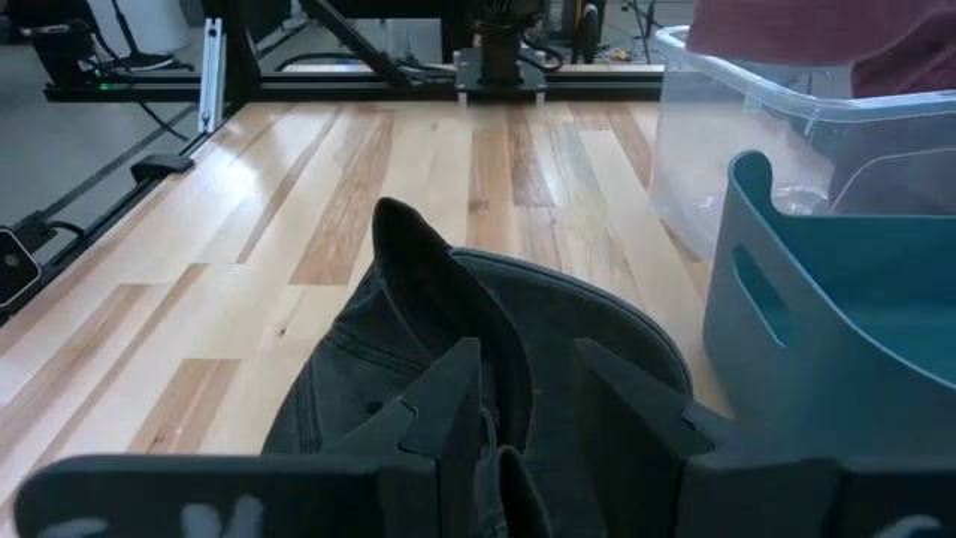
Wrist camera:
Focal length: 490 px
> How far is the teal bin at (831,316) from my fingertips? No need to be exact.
0.13 m.
